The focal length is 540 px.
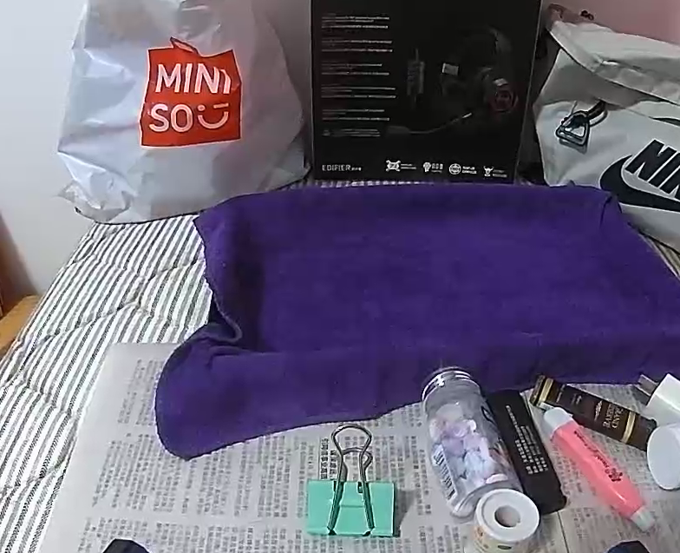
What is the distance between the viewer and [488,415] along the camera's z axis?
24.6 centimetres

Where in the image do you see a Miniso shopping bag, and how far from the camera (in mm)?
[179, 67], 399 mm

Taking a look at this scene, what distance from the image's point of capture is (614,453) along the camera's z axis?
25.7 centimetres

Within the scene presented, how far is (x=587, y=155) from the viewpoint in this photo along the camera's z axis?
18.47 inches

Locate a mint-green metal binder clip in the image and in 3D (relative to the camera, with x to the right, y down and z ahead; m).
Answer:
(351, 504), at (0.005, 0.104, 0.228)

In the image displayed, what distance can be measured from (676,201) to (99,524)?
0.50 m

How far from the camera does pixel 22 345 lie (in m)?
0.36

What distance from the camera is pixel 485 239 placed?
43.2 cm

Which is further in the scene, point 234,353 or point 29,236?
point 29,236

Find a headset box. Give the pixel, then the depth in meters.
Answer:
(421, 67), 0.469 meters

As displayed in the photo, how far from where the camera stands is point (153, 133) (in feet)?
1.39

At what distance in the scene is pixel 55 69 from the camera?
0.56 metres

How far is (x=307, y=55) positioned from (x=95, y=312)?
30.8 centimetres

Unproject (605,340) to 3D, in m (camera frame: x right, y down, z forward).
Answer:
(0.155, 0.032, 0.283)

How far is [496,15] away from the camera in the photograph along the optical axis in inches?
17.02

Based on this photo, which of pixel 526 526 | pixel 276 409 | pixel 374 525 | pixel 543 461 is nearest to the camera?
pixel 526 526

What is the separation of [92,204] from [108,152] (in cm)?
6.0

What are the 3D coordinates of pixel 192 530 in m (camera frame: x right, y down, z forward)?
(-0.073, 0.119, 0.229)

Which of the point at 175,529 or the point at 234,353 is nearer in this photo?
the point at 175,529

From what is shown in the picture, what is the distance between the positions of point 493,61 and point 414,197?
0.16m
